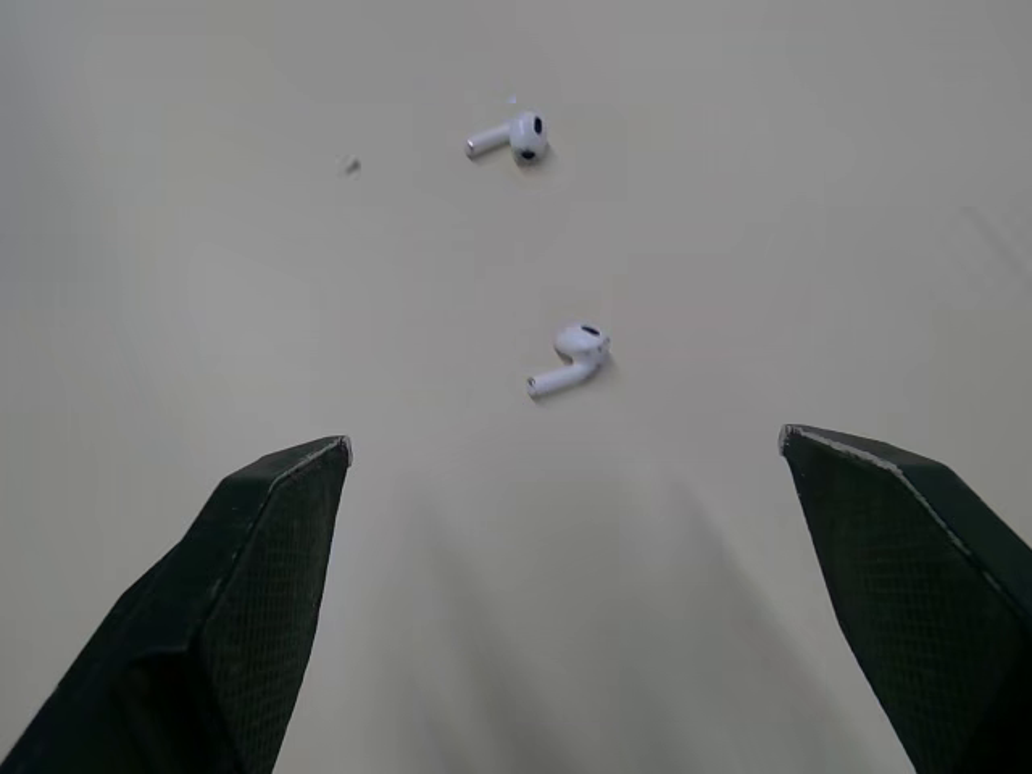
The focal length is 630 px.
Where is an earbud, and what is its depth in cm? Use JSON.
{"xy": [582, 345], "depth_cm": 18.5}
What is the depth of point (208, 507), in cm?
6.9
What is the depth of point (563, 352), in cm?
19.0
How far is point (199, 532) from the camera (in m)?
0.066
